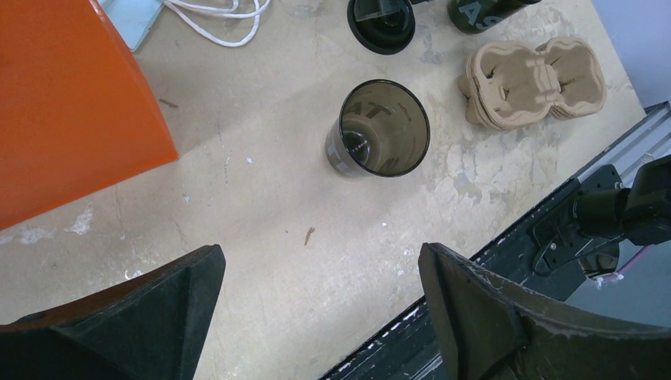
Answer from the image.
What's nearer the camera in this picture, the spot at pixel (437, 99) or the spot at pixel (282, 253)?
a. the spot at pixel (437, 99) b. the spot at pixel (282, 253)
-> b
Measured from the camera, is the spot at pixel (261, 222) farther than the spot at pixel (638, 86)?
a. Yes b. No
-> b
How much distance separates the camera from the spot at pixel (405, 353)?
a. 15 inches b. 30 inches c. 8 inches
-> a
